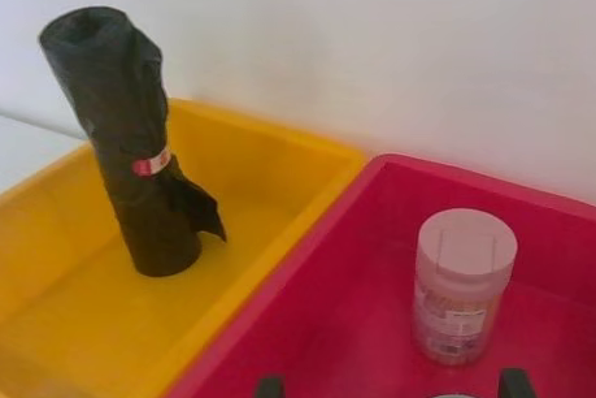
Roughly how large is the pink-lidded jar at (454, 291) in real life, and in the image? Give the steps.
True size ≈ 8.7 cm
Endpoints: (436, 359), (476, 211)
Apparent size = sqrt((476 - 436)^2 + (359 - 211)^2) = 153 px
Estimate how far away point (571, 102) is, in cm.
30.0
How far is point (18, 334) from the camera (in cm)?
31.9
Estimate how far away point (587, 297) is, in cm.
32.8
